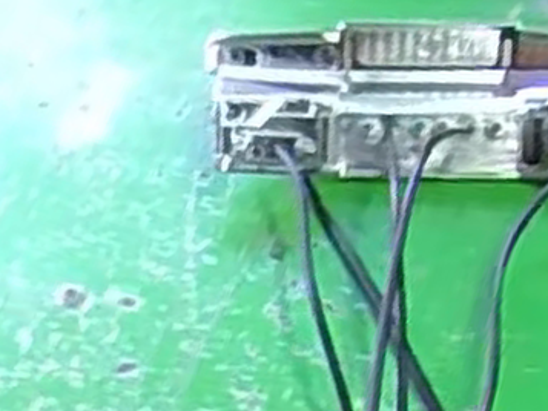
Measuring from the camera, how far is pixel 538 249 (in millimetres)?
261

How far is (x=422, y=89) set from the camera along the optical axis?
289 mm

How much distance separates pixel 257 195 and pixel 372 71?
41mm

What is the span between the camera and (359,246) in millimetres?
267

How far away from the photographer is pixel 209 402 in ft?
0.775

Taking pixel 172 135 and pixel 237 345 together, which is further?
pixel 172 135

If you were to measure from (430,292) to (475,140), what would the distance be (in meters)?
0.044

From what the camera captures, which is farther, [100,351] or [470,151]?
[470,151]

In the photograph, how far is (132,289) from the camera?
25.8 centimetres

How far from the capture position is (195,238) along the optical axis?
10.66 inches

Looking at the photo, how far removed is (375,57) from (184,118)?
48mm

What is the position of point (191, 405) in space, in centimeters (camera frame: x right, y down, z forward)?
(-1.6, 3.9, 23.6)

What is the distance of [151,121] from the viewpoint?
30.0cm

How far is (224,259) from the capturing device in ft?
0.870

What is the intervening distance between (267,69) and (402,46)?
32 mm

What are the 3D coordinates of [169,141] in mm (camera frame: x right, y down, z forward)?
(-25, -15, 292)

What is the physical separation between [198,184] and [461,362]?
0.076 meters

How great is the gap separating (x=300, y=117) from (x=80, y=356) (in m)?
0.074

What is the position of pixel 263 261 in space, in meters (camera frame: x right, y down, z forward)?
(-0.002, 0.012, 0.263)

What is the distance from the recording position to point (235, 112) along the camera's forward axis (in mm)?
272
